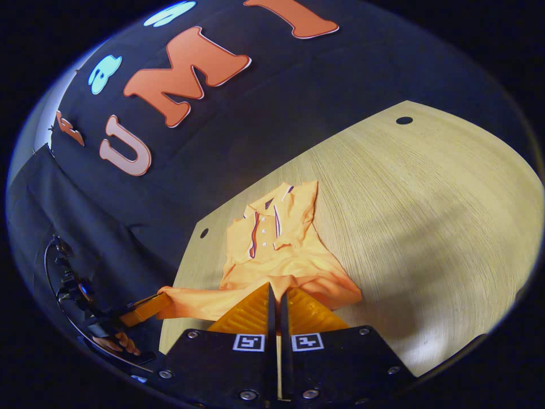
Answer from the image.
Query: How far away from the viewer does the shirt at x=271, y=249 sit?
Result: 38.0 cm
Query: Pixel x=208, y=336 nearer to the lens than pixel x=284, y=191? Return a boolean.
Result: true
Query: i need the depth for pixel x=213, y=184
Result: 72.1 cm
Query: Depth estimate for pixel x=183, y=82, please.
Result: 36.7 cm
